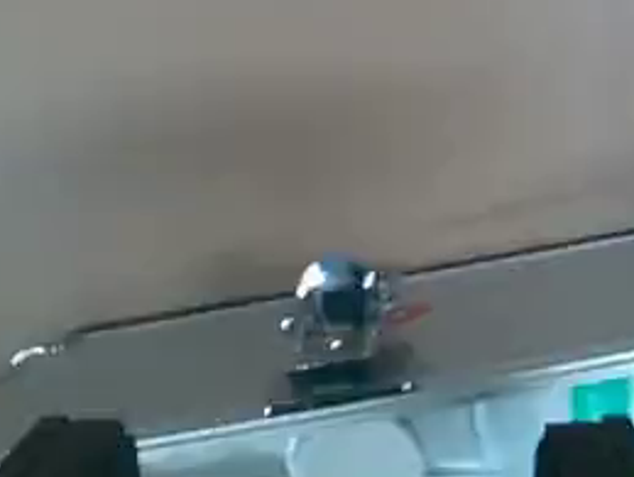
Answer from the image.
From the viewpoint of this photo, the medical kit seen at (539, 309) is 24 centimetres away.
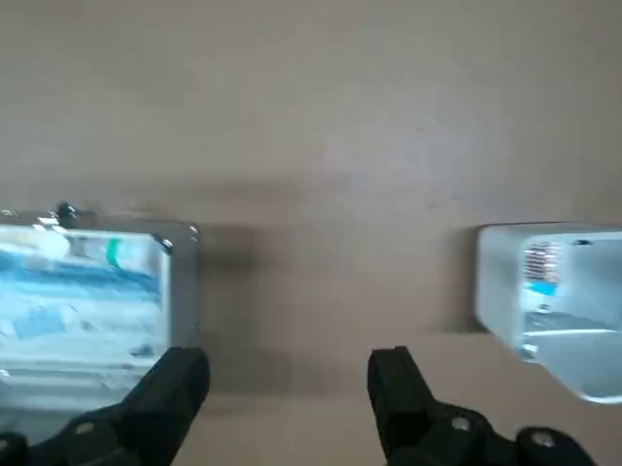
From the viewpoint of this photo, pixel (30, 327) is 41 centimetres away.
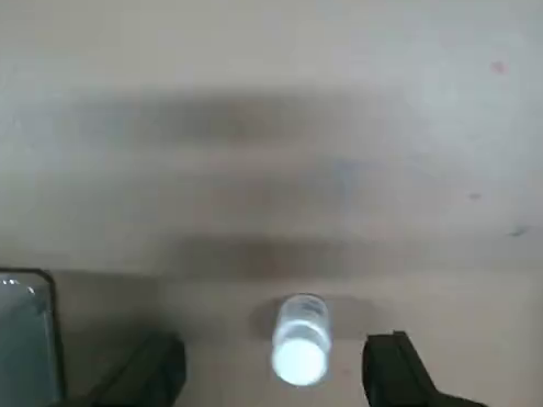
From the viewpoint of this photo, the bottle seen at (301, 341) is 23 centimetres away.
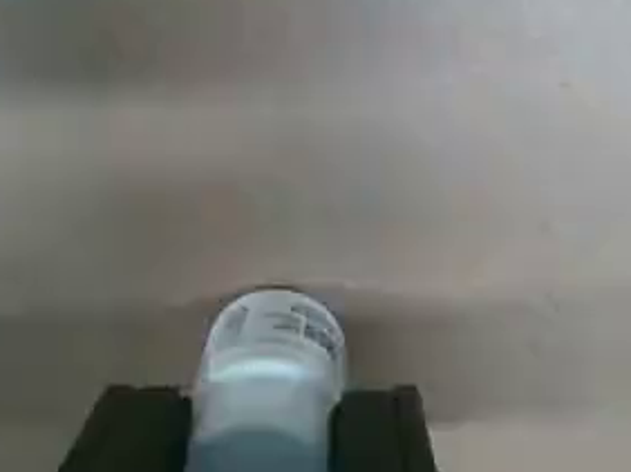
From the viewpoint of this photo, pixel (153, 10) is 19 centimetres away.
